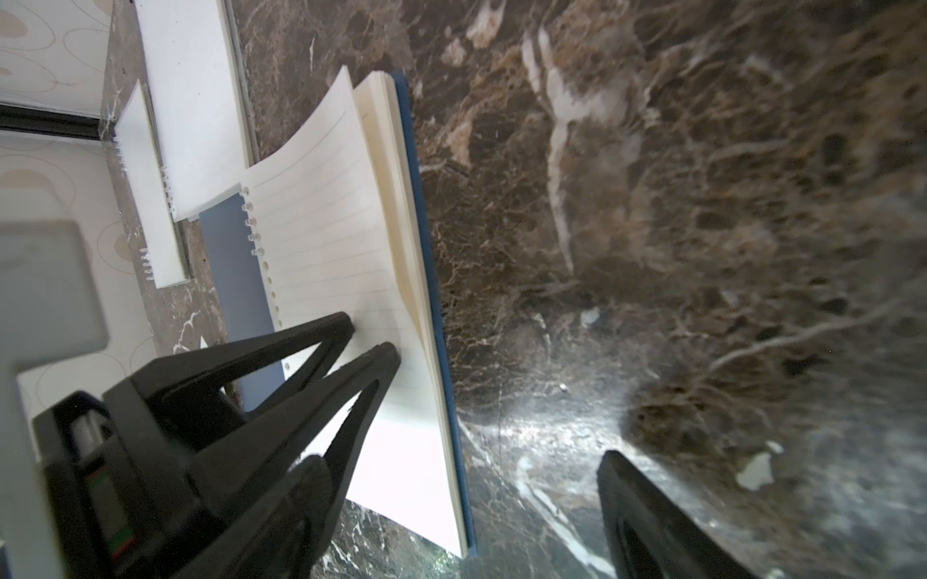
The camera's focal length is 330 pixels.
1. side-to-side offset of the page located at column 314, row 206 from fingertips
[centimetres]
8.6 cm to the left or so.
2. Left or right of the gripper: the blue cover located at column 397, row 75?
Hmm, left.
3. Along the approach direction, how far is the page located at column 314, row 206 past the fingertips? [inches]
The page located at column 314, row 206 is 4.8 in ahead.
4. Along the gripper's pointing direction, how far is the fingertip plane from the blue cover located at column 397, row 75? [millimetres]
Around 96 mm forward.
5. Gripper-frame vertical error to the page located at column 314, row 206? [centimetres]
Shift 4.4 cm up.
